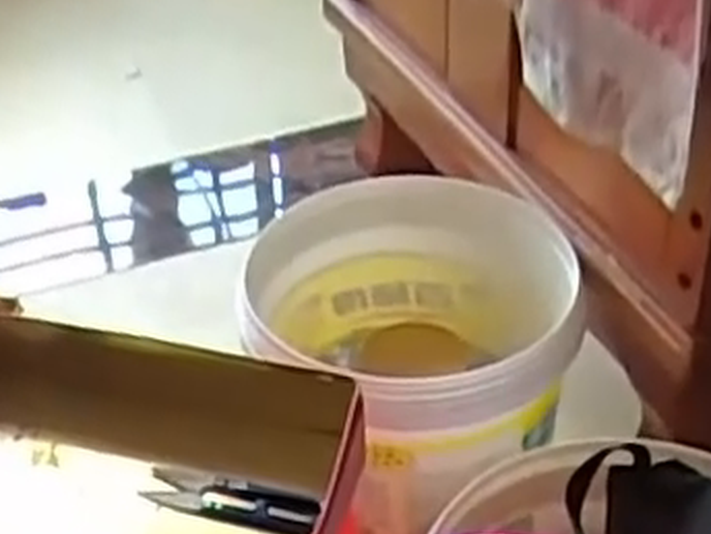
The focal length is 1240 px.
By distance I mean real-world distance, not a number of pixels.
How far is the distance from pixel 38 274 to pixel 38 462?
6.413 ft

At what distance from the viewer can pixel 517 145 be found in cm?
107.0

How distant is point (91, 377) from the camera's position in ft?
2.513

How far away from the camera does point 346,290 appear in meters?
1.077

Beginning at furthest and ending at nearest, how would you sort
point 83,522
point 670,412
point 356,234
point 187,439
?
point 356,234, point 670,412, point 187,439, point 83,522

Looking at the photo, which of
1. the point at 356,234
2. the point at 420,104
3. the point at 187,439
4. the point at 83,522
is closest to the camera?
the point at 83,522

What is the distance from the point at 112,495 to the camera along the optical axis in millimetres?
706

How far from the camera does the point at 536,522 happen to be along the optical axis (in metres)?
0.819

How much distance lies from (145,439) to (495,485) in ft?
0.738

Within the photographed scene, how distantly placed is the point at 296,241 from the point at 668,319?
30.4 centimetres

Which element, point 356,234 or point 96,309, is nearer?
point 356,234

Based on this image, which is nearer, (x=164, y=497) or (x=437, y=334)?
(x=164, y=497)

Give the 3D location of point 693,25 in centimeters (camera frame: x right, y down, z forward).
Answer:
(19.1, -13.6, 71.8)

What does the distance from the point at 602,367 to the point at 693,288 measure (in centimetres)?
32.9

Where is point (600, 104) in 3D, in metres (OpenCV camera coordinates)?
(0.155, -0.103, 0.798)

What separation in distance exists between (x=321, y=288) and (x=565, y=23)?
33.6 cm

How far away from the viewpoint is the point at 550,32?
855mm

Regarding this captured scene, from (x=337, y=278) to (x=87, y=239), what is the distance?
156.6cm

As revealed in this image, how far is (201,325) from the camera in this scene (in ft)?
4.178

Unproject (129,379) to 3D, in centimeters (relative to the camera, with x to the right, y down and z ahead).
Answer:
(-13.9, 6.9, 75.8)

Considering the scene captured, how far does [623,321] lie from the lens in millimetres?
917

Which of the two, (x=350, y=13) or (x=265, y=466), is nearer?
(x=265, y=466)

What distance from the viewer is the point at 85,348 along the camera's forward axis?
0.750 m
